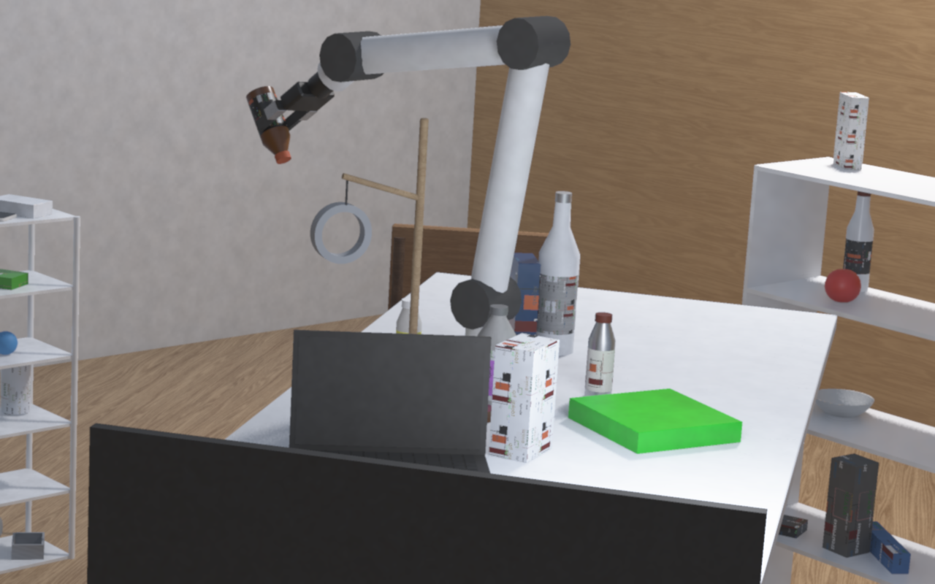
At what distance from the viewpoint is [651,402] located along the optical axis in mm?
3431

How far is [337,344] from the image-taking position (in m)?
3.130

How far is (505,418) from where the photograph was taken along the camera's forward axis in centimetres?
318.6

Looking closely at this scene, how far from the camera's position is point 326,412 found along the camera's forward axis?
3.141 m

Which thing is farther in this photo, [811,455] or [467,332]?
[811,455]

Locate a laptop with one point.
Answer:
(391,396)

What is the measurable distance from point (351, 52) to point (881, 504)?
2.727 meters

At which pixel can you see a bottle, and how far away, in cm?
(600, 356), 354.0 cm

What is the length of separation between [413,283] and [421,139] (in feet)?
0.813

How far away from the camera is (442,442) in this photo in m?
3.164

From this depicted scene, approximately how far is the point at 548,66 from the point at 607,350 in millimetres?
501

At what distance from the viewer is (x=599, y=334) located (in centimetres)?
353.8

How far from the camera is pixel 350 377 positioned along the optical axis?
313.8 cm

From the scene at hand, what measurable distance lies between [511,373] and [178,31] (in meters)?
3.968

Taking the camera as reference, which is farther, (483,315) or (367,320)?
(367,320)

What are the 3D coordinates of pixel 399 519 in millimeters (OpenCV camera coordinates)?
(-87, 290, 2633)

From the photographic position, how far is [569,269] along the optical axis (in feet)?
12.507

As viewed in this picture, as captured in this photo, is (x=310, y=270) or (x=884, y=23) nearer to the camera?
(x=884, y=23)

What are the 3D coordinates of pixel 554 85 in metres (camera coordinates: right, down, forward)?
(0.315, -0.752, 7.536)
